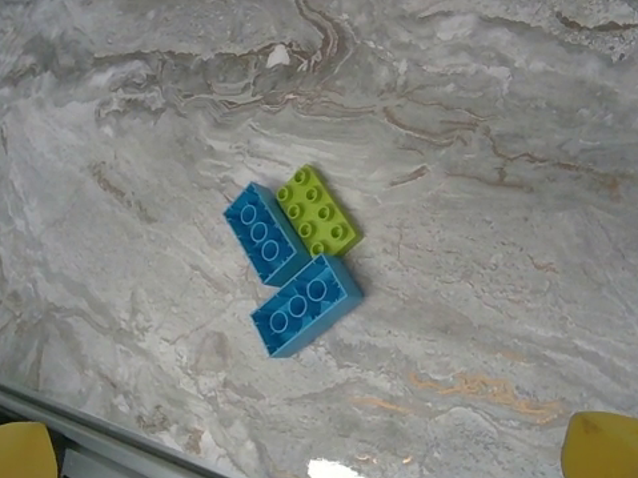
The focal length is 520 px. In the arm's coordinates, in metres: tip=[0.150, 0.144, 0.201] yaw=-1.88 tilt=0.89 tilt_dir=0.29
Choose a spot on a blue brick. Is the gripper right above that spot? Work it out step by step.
Blue brick: pixel (322, 292)
Where the gripper would land: (539, 399)
Gap right in the image ≈ -0.111 m
Gap up in the image ≈ 0.062 m
Image right, in the arm's axes = (cos(yaw), sin(yaw)) = (cos(-1.88), sin(-1.88)) = (-0.304, -0.953)
Image up, in the arm's axes = (-sin(yaw), cos(yaw)) = (0.953, -0.304)
Move = gap right × image right + gap up × image up = -0.111 × (-0.304, -0.953) + 0.062 × (0.953, -0.304) = (0.093, 0.087) m
Target = tip + move = (0.150, 0.144) + (0.093, 0.087) = (0.243, 0.231) m
Length of the move = √(0.093² + 0.087²) = 0.127 m
Lined up (within 0.02 m)? 0.127 ≥ 0.02, so no
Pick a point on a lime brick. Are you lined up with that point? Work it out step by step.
Lime brick: pixel (325, 231)
Where the gripper would land: (539, 399)
Gap right in the image ≈ -0.108 m
Gap up in the image ≈ 0.100 m
Image right, in the arm's axes = (cos(yaw), sin(yaw)) = (cos(-1.88), sin(-1.88)) = (-0.304, -0.953)
Image up, in the arm's axes = (-sin(yaw), cos(yaw)) = (0.953, -0.304)
Move = gap right × image right + gap up × image up = -0.108 × (-0.304, -0.953) + 0.100 × (0.953, -0.304) = (0.128, 0.073) m
Target = tip + move = (0.150, 0.144) + (0.128, 0.073) = (0.278, 0.217) m
Length of the move = √(0.128² + 0.073²) = 0.147 m
Lined up (within 0.02 m)? 0.147 ≥ 0.02, so no
